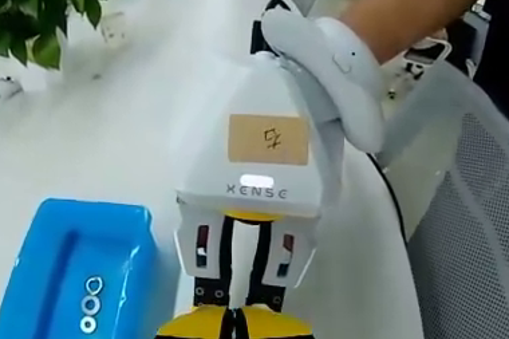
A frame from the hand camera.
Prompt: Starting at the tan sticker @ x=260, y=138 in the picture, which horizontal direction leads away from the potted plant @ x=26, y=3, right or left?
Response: right

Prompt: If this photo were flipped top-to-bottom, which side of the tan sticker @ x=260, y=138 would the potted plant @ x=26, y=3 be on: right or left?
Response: left

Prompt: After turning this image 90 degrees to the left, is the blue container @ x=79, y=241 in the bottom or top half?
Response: bottom

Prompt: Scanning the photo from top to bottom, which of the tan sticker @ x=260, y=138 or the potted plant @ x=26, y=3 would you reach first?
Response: the potted plant

